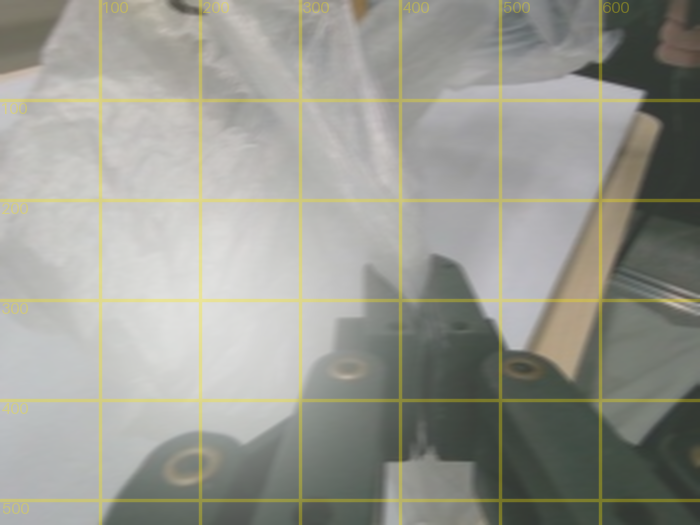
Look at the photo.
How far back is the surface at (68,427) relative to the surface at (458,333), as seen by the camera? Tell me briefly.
Approximately 0.114 meters.
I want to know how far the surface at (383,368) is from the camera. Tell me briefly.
0.071 meters or so.
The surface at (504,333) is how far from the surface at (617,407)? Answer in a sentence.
I get 0.154 meters.
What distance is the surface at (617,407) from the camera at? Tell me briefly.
0.325 meters, roughly.
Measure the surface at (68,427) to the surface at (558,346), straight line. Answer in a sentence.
I'd say 0.235 meters.
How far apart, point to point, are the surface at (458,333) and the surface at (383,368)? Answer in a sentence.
It comes to 0.015 meters.
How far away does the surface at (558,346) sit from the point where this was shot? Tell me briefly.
Depth: 0.253 meters.
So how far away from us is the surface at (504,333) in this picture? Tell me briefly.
Approximately 0.239 meters.
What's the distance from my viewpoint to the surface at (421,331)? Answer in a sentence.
It's about 0.086 meters away.
